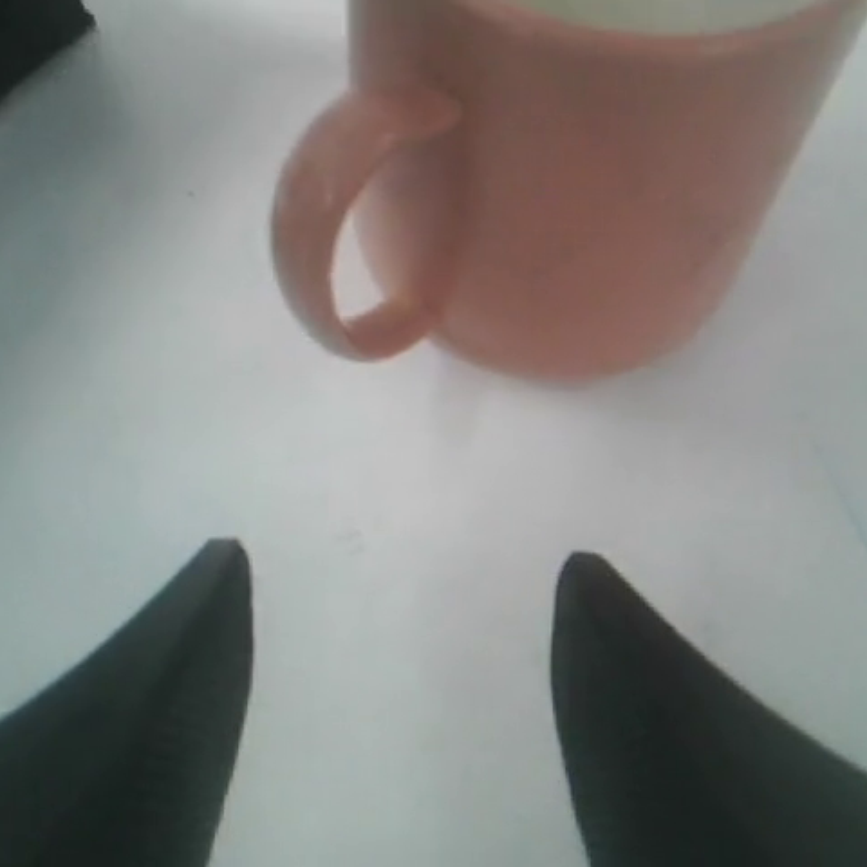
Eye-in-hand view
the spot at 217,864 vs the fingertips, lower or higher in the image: lower
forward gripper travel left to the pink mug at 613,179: 1.5 in
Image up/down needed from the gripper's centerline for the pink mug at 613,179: up
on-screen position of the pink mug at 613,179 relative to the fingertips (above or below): above
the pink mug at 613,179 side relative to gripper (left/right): right
